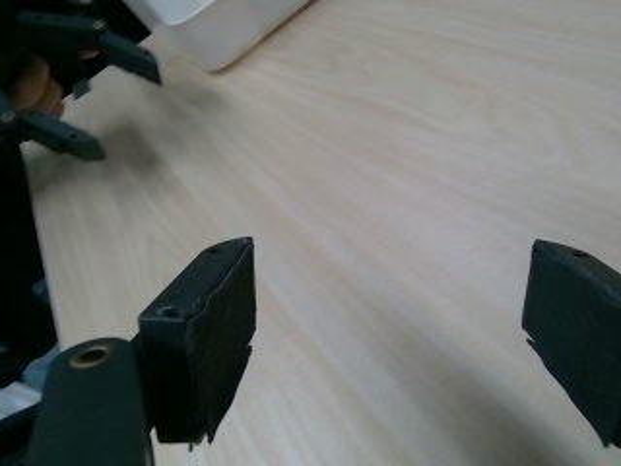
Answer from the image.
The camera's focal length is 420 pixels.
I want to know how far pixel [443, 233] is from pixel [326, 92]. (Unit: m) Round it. 0.15 m.
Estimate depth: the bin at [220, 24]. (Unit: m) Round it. 0.34 m.
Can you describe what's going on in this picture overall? This is a close view of a light wood-grain tabletop, with the dark jaws of a gripper open in the foreground and nothing between them. Another dark gripper-like device reaches in at the upper left, near part of a white container at the top edge.
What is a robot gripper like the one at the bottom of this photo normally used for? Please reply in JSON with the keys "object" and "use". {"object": "robot gripper", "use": "grasping, holding and moving objects"}
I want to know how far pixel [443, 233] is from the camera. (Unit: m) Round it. 0.17 m.
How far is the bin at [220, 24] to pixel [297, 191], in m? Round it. 0.19 m.
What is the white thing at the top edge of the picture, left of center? It looks like part of a white plastic bin or tray.
